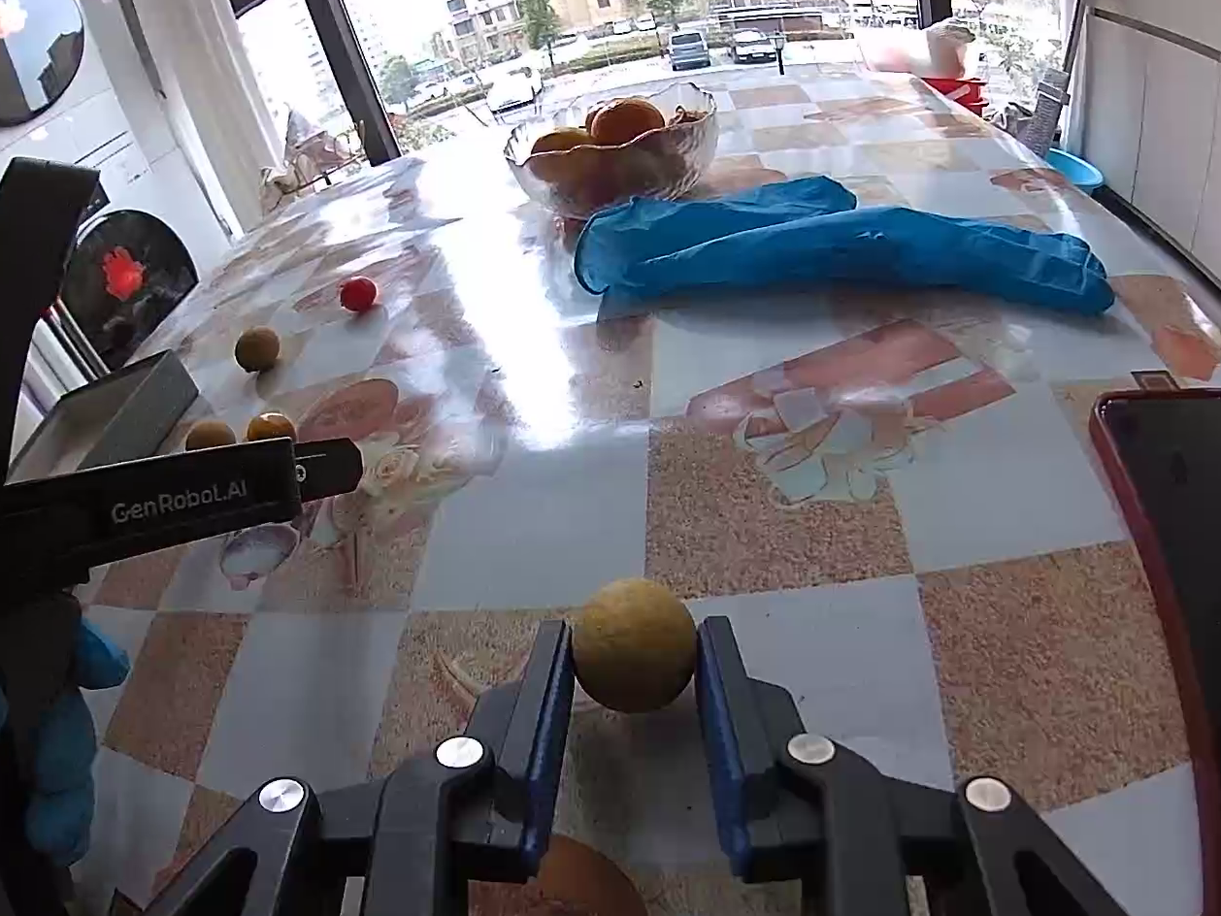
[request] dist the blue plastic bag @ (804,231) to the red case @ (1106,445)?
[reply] 13.4 centimeters
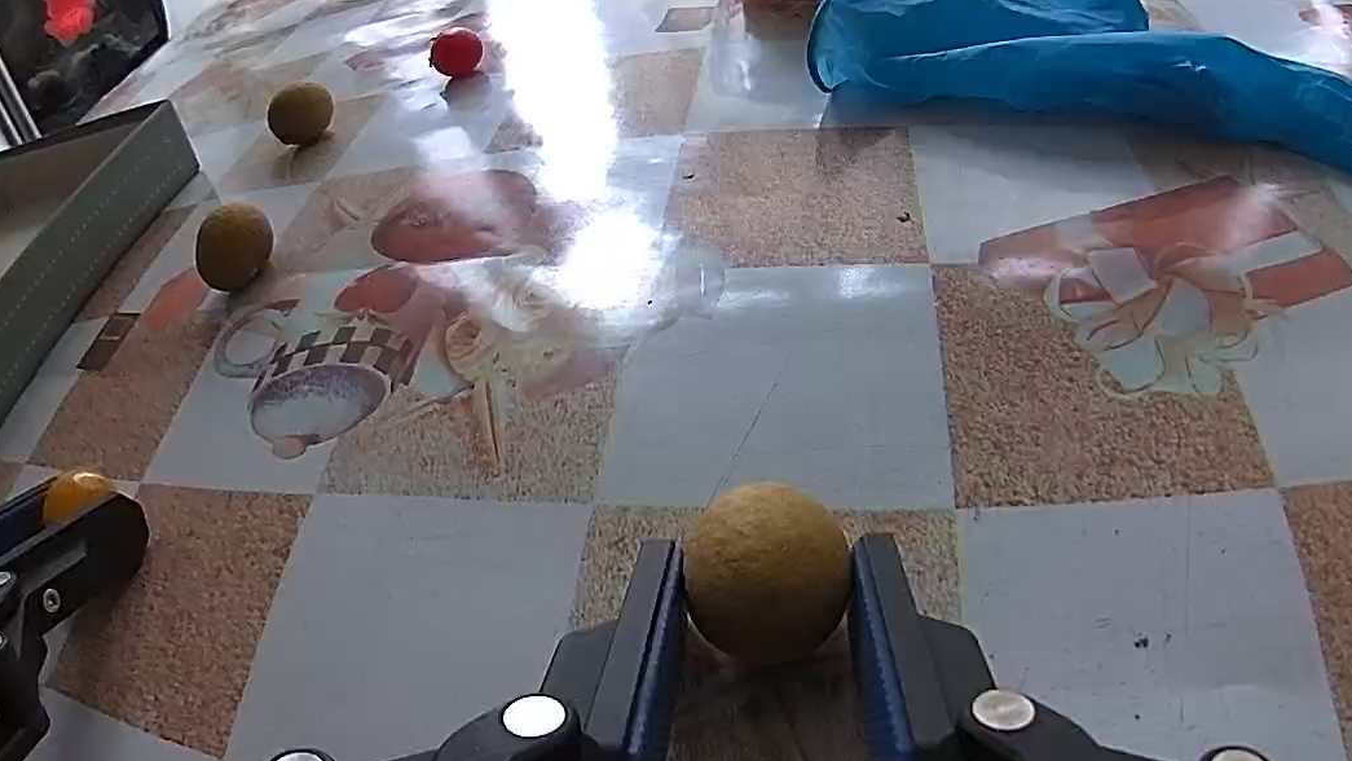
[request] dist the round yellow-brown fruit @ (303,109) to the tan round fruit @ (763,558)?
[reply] 26.4 centimeters
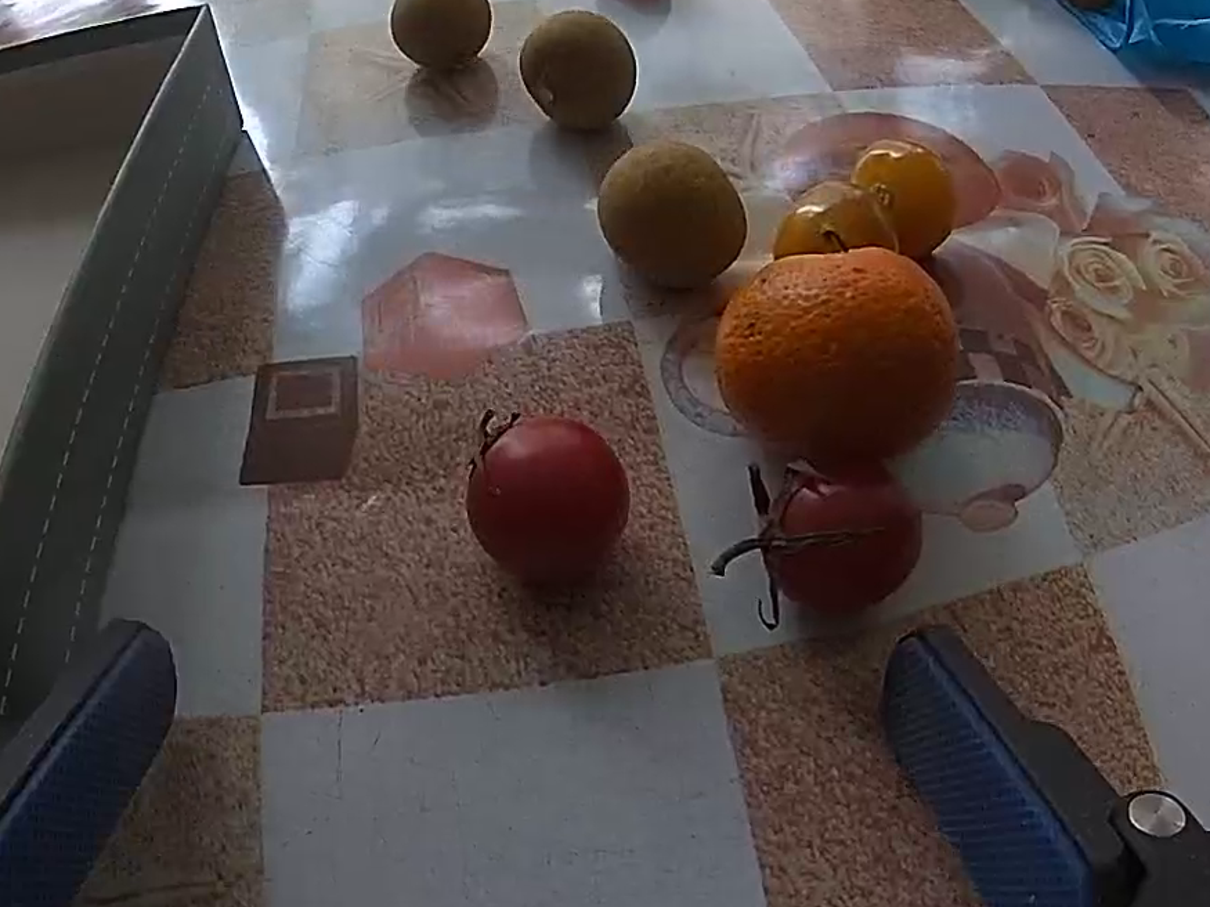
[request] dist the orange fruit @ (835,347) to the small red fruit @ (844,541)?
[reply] 2.6 centimeters
